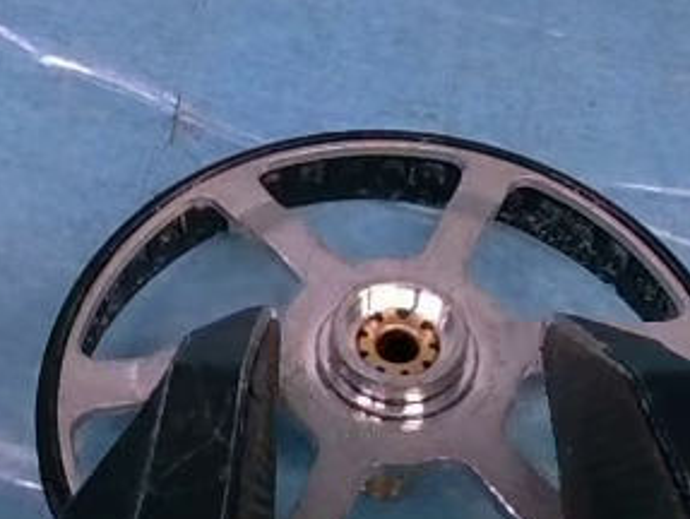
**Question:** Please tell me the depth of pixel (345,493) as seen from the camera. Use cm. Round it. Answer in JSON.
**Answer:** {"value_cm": 10}

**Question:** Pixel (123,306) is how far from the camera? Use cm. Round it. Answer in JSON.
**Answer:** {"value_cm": 12}

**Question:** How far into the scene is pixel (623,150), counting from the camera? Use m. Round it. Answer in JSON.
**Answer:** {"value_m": 0.16}

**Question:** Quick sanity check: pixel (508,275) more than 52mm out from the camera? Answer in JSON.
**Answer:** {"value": true}

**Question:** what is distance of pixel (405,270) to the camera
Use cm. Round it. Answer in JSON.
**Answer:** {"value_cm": 11}

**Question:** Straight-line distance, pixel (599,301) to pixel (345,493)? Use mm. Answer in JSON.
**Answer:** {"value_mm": 48}

